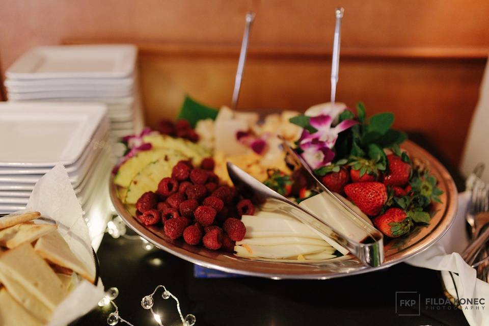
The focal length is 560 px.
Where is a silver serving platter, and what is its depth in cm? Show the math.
Location: (321, 268)
Endpoints: (130, 227), (451, 222)
Size in the image = √((451 − 130)² + (227 − 222)²) = 321 px
Actual size ≈ 34.1 cm
Distance from the camera = focal length × actual size ÷ size in the image = 560 × 34.1 ÷ 321 = 59.5 cm
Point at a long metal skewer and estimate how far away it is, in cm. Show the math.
Location: (242, 59)
Endpoints: (233, 110), (250, 12)
Size in the image = √((250 − 233)² + (110 − 12)²) = 99 px
Actual size ≈ 14.3 cm
Distance from the camera = focal length × actual size ÷ size in the image = 560 × 14.3 ÷ 99 = 80.9 cm
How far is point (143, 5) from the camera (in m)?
0.867
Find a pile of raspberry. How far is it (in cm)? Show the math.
Location: (196, 207)
Endpoints: (144, 193), (244, 224)
Size in the image = √((244 − 144)² + (224 − 193)²) = 105 px
Actual size ≈ 11.8 cm
Distance from the camera = focal length × actual size ÷ size in the image = 560 × 11.8 ÷ 105 = 62.9 cm
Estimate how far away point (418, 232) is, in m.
0.625
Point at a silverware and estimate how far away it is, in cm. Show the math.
Location: (309, 218)
Endpoints: (228, 172), (382, 260)
Size in the image = √((382 − 228)² + (260 − 172)²) = 177 px
Actual size ≈ 19.5 cm
Distance from the camera = focal length × actual size ÷ size in the image = 560 × 19.5 ÷ 177 = 61.7 cm
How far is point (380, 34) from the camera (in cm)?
89.0
